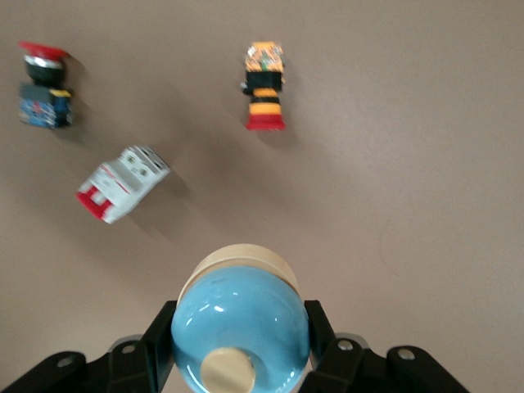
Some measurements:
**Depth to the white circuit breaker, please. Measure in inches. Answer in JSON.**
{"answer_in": 11.3}

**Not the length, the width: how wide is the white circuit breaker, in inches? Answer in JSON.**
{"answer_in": 1.9}

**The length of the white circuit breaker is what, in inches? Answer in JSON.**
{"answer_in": 3.4}

